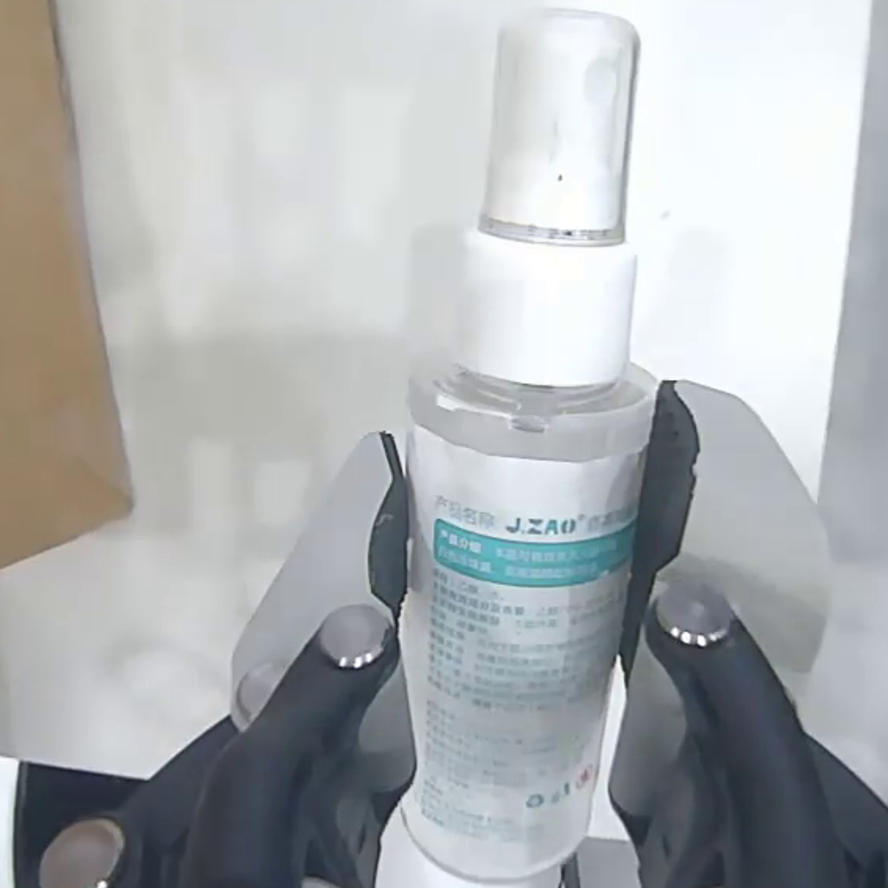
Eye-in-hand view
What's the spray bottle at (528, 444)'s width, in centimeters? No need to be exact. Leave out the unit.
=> 3
